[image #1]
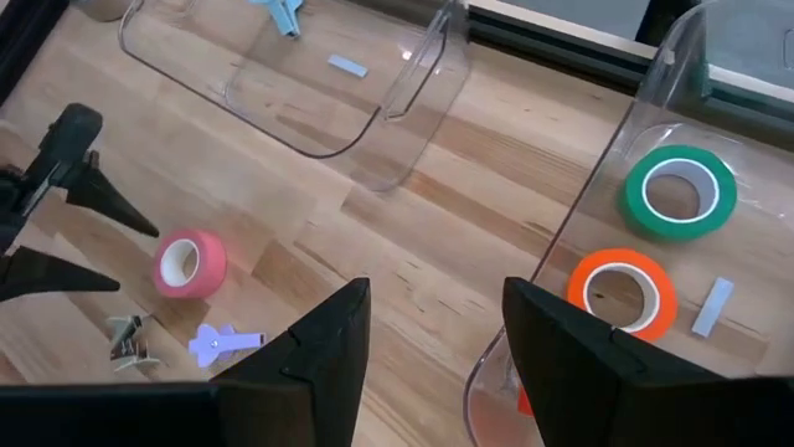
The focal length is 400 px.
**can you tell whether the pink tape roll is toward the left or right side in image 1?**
left

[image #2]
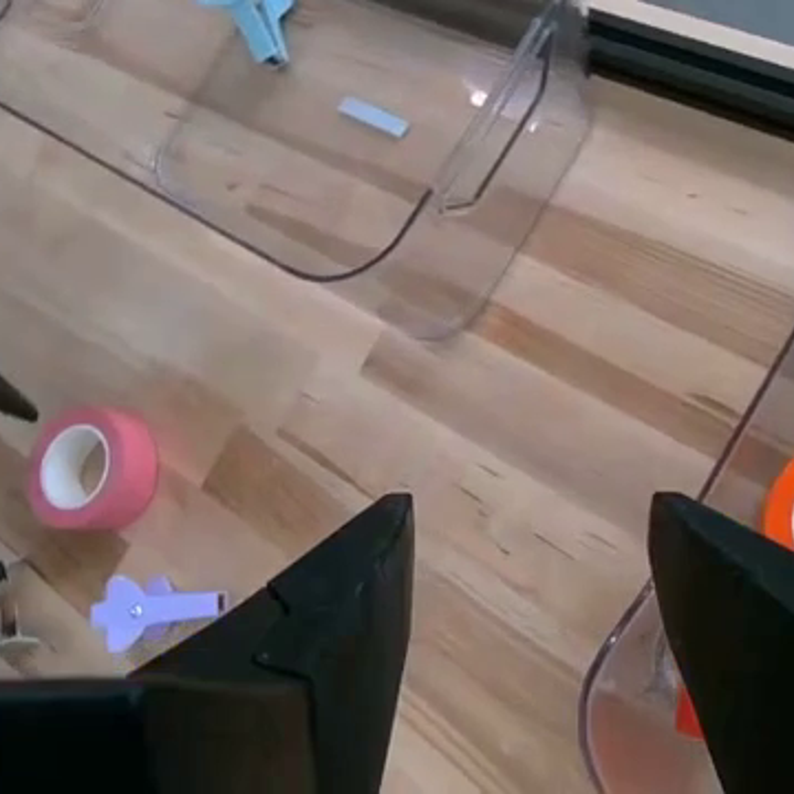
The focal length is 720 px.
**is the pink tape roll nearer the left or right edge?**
left

